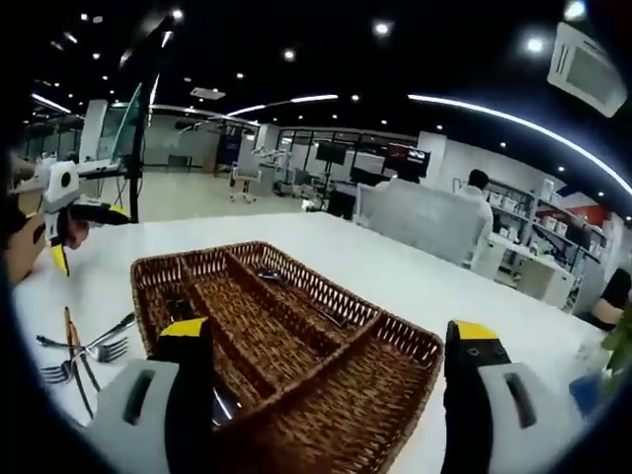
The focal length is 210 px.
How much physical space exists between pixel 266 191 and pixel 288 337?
4736 mm

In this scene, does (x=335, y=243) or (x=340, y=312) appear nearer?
(x=340, y=312)

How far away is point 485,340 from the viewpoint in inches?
2.73

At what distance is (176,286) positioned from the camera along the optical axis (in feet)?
0.802

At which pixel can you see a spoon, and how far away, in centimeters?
(269, 276), 33.3 centimeters

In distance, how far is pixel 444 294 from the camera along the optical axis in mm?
430

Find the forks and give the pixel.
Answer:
(87,353)

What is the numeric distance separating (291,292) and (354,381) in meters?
0.173

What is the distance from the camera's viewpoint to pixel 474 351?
2.54 inches

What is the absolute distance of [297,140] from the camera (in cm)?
548.9

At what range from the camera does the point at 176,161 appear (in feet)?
14.145

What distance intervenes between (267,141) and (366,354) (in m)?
6.157

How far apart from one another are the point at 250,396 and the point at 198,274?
0.724ft

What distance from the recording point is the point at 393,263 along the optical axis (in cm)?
56.3

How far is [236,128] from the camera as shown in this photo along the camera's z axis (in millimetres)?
5049

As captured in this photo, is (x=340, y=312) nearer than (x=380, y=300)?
Yes

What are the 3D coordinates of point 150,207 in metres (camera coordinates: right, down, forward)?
(-2.543, -0.326, 2.206)

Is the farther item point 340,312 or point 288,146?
point 288,146

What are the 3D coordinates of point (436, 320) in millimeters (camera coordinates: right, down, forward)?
(207, 170, 329)
